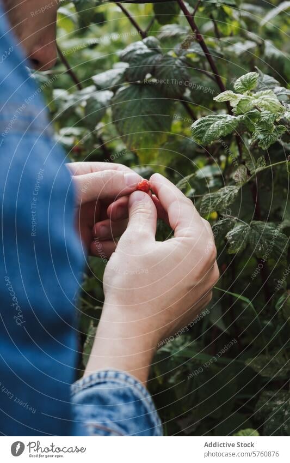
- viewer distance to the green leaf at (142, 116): 85.7 centimeters.
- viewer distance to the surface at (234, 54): 90.5 centimeters.
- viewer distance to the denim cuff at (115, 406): 64.3 centimeters.
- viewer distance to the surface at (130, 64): 86.5 centimeters.
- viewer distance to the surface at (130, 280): 68.5 centimeters.
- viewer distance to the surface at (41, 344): 68.8 centimeters.
